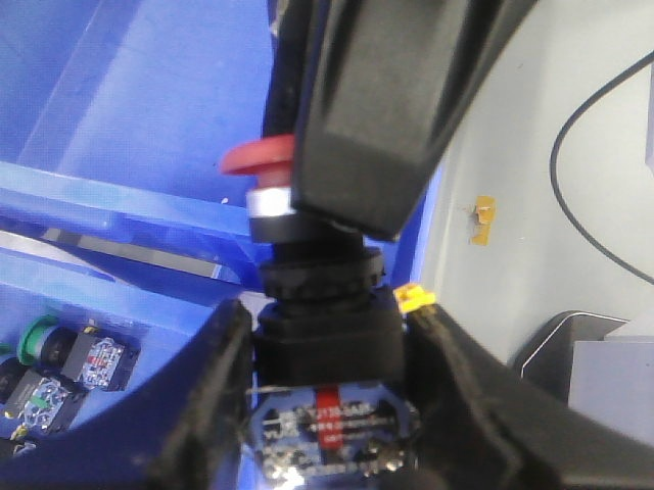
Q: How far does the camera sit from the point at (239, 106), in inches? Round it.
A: About 19 in.
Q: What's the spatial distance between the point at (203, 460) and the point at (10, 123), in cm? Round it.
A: About 47 cm.
